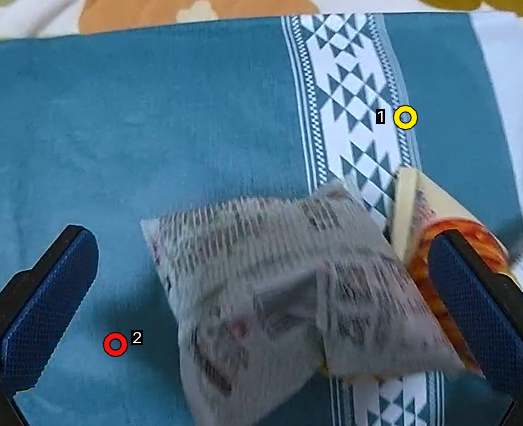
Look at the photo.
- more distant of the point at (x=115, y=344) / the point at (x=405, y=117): The point at (x=405, y=117)
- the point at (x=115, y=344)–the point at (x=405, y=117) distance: 20 centimeters
